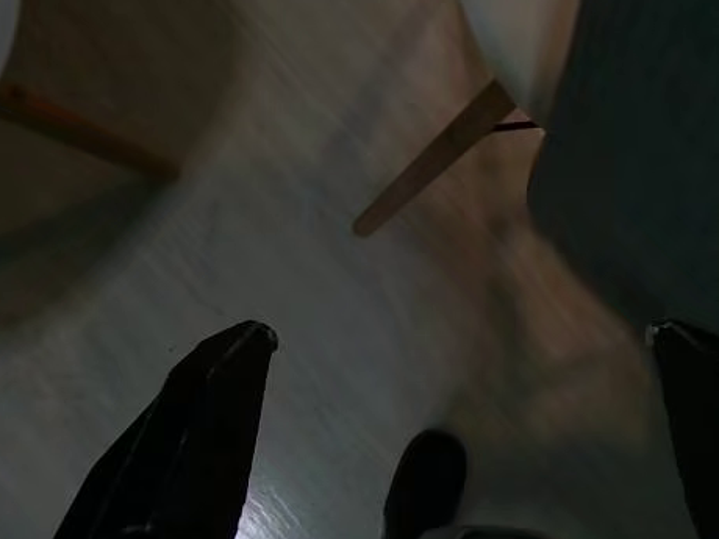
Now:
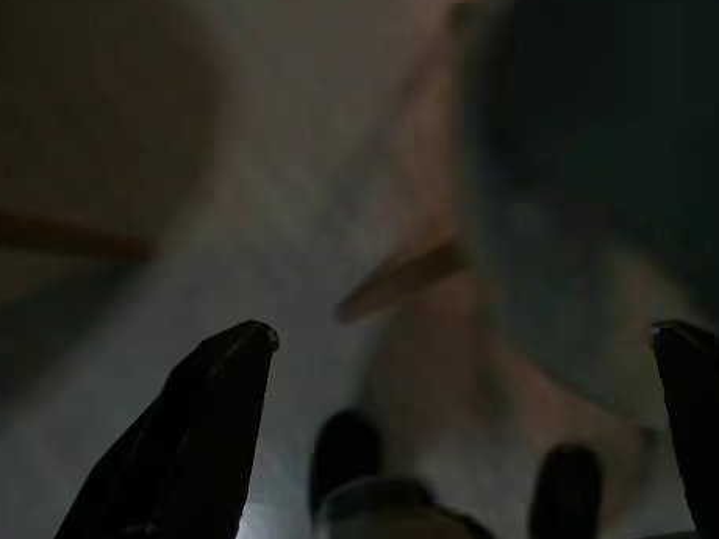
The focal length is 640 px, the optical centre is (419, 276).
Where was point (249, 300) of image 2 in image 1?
[268, 217]
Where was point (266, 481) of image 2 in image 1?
[286, 388]
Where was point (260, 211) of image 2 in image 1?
[277, 134]
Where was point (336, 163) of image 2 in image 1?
[350, 89]
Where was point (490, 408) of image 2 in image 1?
[498, 320]
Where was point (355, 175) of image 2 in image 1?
[367, 101]
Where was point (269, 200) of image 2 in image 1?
[286, 124]
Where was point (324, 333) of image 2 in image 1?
[339, 248]
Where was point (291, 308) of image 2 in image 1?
[308, 225]
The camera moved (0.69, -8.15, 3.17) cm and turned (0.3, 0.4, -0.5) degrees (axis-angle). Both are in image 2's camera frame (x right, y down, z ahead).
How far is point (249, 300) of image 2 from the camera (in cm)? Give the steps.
Same point in image 1: (268, 217)
Lens distortion: small
Corrected for the turn = (268, 217) rotated by (-0.3, -0.4, 0.5) degrees = (264, 219)
Disparity in y = 219 - 300 = -81 px
Pixels from centre = 219 - 276 = -57 px
Depth = (focal length × move down - pixels from centre × move ahead) / disparity = (640 × (-8.15) - (-57) × 3.17) / (-81) = (-5216 - (-180.69)) / (-81) = -5035.31 / (-81) = 62.2 cm
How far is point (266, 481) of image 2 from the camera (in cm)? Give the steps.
Same point in image 1: (286, 388)
Lens distortion: small
Corrected for the turn = (286, 388) rotated by (-0.3, -0.4, 0.5) degrees = (280, 390)
Disparity in y = 390 - 481 = -91 px
Pixels from centre = 390 - 276 = 114 px
Depth = (focal length × move down - pixels from centre × move ahead) / disparity = (640 × (-8.15) - 114 × 3.17) / (-91) = (-5216 - 361.38) / (-91) = -5577.38 / (-91) = 61.3 cm
